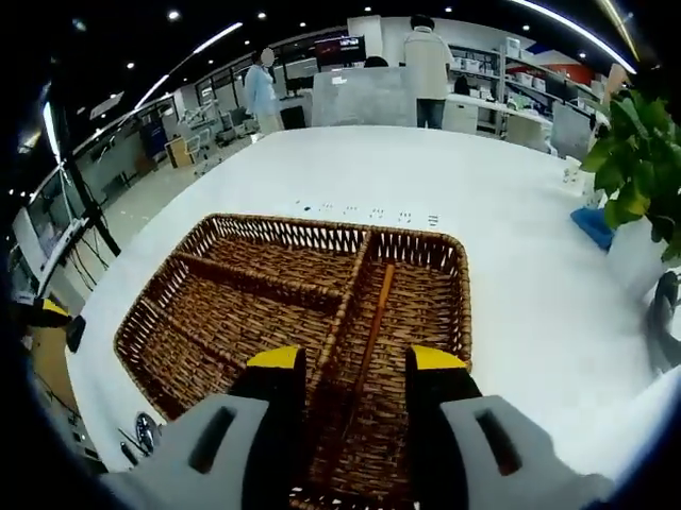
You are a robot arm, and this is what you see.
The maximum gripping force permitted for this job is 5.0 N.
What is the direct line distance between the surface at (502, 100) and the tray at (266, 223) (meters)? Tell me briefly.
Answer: About 4.598 meters apart.
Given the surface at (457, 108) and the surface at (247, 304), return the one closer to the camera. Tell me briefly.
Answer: Should be the surface at (247, 304).
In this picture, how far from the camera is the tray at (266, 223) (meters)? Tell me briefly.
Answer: It's 0.268 meters away.
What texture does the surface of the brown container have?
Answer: A woven wicker texture
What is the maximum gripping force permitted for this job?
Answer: The maximum permitted gripping force is 5.0 N.
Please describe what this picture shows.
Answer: A gripper with yellow-tipped fingers is positioned over a divided brown wicker basket holding a slender stick-like object on a white table, with people and shelving in the room behind.
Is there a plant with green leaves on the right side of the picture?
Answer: Yes, a plant with green leaves is visible on the right side.
